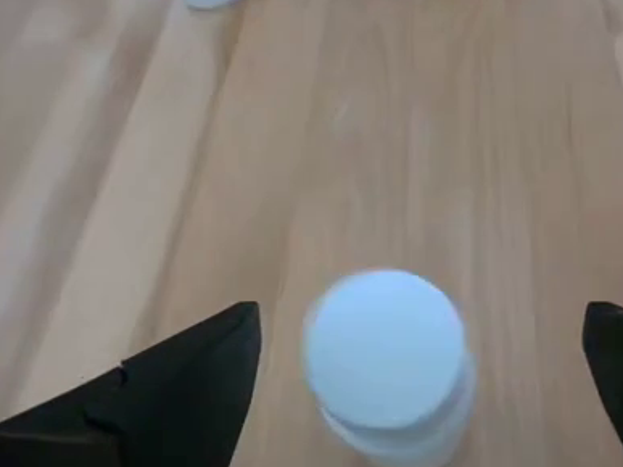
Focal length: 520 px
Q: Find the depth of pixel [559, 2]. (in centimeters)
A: It's 24.6 centimeters away.
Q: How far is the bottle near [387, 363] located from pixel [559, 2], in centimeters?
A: Just about 22.5 centimeters.
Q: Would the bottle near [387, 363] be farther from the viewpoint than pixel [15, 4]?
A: no
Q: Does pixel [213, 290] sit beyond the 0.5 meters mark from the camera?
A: no
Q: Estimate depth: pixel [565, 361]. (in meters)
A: Roughly 0.162 meters from the viewpoint.
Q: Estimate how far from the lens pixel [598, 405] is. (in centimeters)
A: Pixel [598, 405] sits about 15.3 centimeters away.
